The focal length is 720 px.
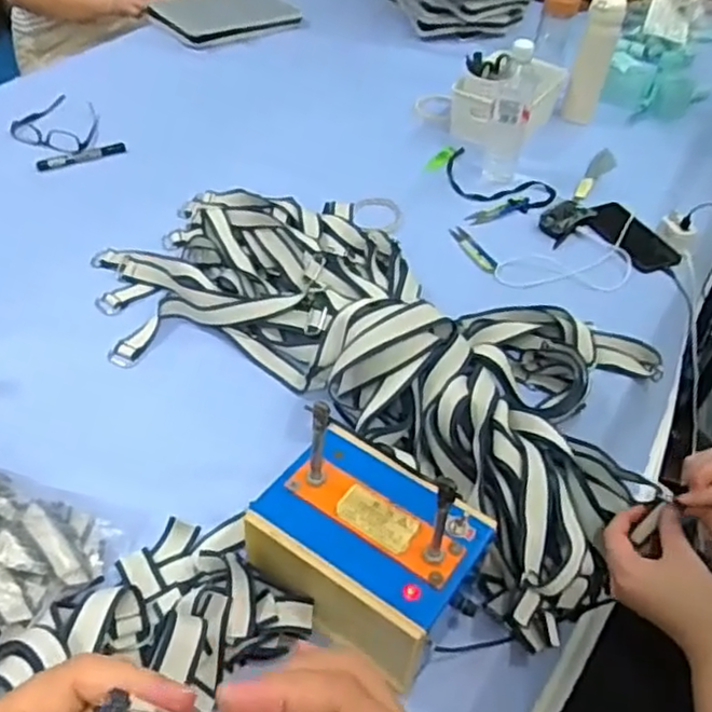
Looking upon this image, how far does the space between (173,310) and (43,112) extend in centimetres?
58.0

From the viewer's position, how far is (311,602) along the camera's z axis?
2.051 feet

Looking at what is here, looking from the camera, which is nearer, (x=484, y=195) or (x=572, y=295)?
(x=572, y=295)

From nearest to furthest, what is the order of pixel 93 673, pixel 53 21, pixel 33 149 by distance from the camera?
1. pixel 93 673
2. pixel 33 149
3. pixel 53 21

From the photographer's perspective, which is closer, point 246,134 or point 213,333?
point 213,333

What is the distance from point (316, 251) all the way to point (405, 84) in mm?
850

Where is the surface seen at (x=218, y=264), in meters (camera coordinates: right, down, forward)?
(-0.193, -0.128, 1.012)

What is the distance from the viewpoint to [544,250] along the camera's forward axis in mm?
1099

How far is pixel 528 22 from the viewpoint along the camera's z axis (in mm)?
1681

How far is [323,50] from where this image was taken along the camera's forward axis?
5.283ft

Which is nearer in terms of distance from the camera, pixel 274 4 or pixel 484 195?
pixel 484 195

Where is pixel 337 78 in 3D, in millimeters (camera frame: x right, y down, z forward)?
(-42, -619, 1608)

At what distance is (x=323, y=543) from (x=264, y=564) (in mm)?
79

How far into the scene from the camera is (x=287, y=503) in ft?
2.029

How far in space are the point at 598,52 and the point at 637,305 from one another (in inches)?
22.97

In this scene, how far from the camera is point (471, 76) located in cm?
127.5

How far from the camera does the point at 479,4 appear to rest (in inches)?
63.44

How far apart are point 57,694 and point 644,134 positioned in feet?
4.650

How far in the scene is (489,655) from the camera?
66.0 cm

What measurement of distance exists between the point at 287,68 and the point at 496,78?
550 mm

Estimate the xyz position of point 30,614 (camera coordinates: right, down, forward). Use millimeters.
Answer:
(-274, 218, 609)

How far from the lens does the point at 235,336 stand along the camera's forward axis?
90.7cm

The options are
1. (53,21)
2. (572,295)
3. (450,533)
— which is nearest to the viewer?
(450,533)
